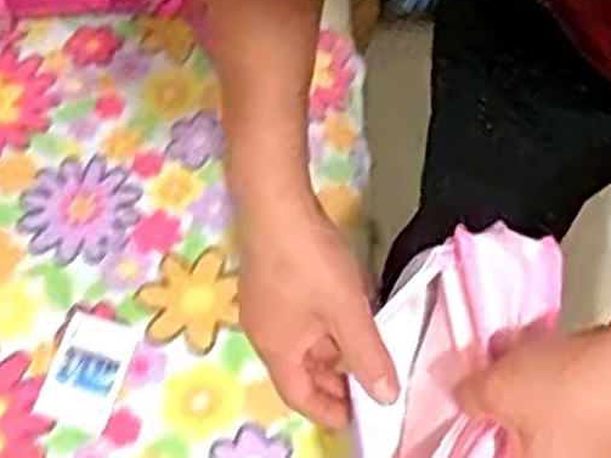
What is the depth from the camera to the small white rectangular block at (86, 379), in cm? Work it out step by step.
Edge pixels: (107, 318), (66, 427)
Actual size across the line of sight: about 9.2 cm
Size in pixels = sqrt((107 - 66)^2 + (427 - 318)^2) = 116 px
Focal length: about 920 px
Distance = focal length * actual size / size in pixels = 920 * 9.2 / 116 = 73.0 cm
